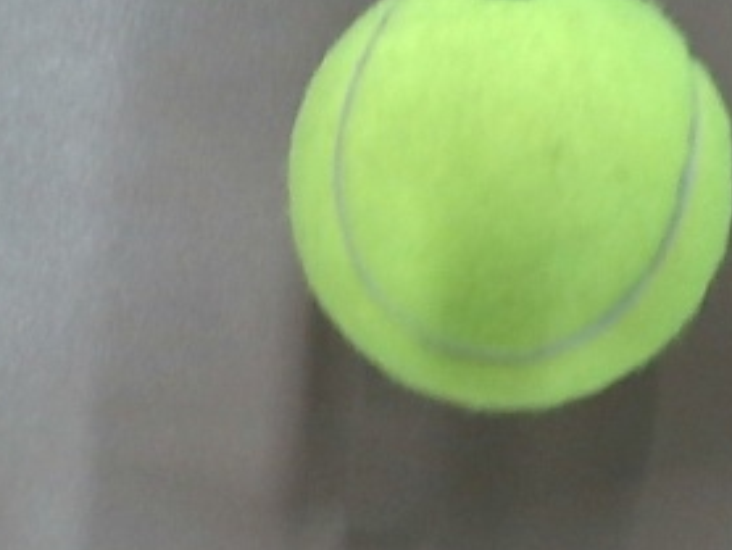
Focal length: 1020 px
- Where in the image do you see the ball, and how far from the camera (in metres)? If something is missing from the image, reply "None".
- <512, 182>, 0.115m
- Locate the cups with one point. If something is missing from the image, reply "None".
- None
- Distance of the point at <3, 238> relative to the point at <146, 503>? [metres] Reply in plain English.
- The estimated distance from the point at <3, 238> to the point at <146, 503> is 0.049m.
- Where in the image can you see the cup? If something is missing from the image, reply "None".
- None
